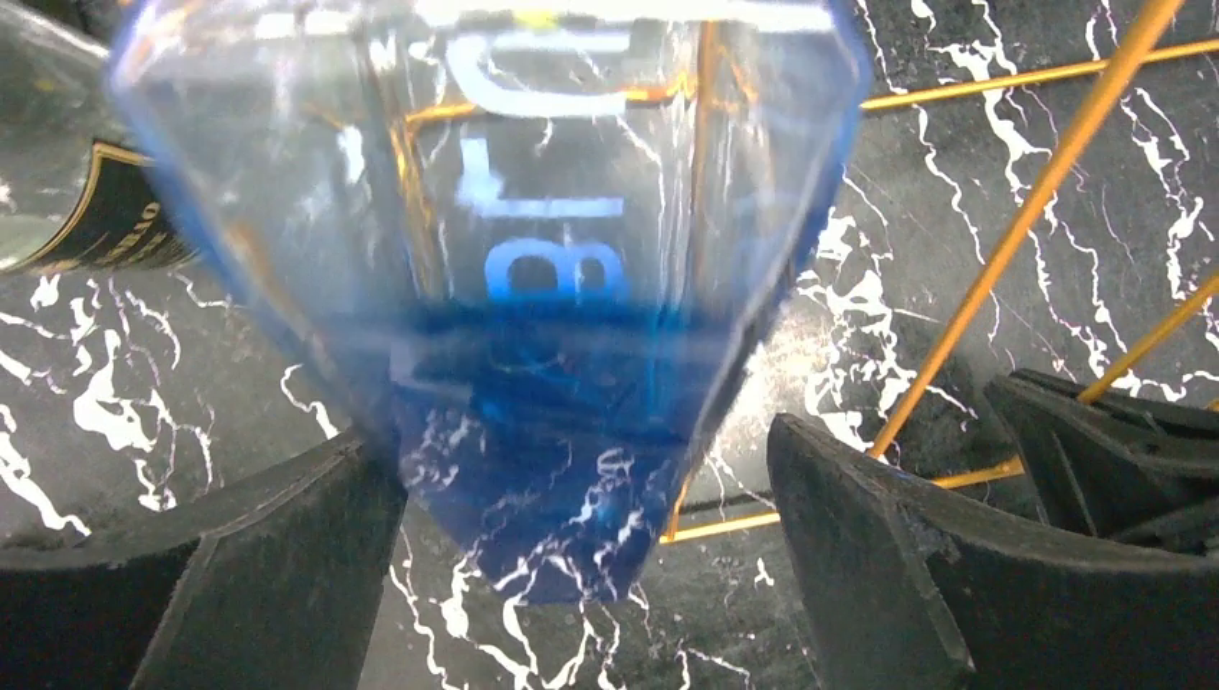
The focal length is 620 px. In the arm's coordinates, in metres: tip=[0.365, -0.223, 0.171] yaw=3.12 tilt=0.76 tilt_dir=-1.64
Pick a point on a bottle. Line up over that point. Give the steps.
Bottle: pixel (82, 214)
Where the gripper would land: (576, 351)
Offset right in the image ≈ -0.148 m
Offset up in the image ≈ 0.053 m
Image right, in the arm's axes = (cos(yaw), sin(yaw)) = (cos(3.12), sin(3.12)) = (-1.000, 0.022)
Image up, in the arm's axes = (-sin(yaw), cos(yaw)) = (-0.022, -1.000)
Move = offset right · image right + offset up · image up = -0.148 · (-1.000, 0.022) + 0.053 · (-0.022, -1.000) = (0.147, -0.056) m
Target = tip + move = (0.365, -0.223) + (0.147, -0.056) = (0.512, -0.279) m
Distance to move = √(0.147² + (-0.056)²) = 0.157 m
Already lined up (within 0.02 m)? 0.157 ≥ 0.02, so no
